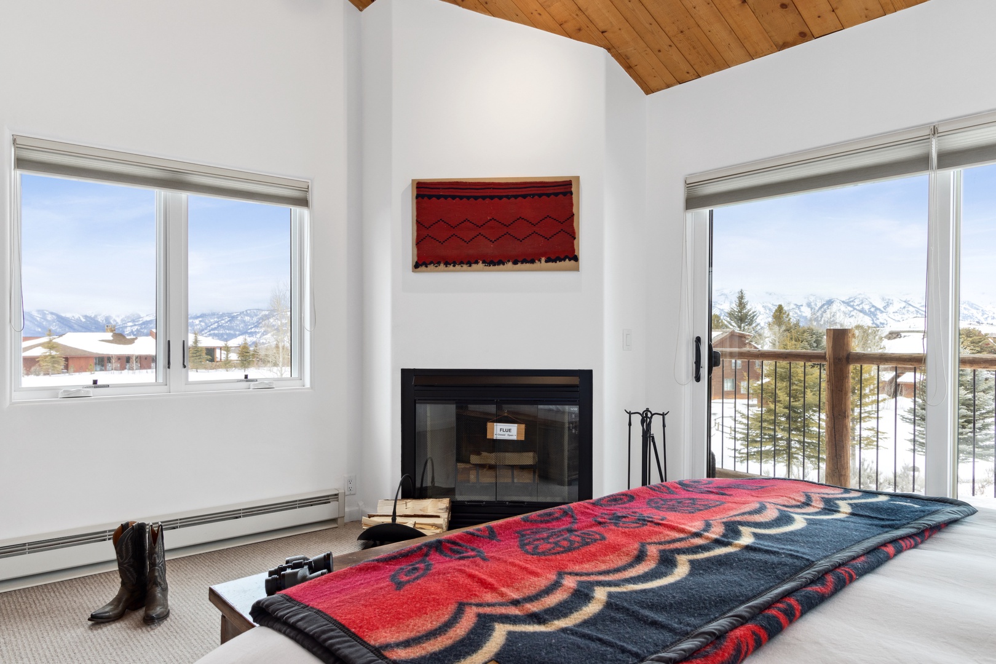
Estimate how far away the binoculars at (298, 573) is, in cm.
134.4
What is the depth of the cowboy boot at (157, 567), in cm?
226.8
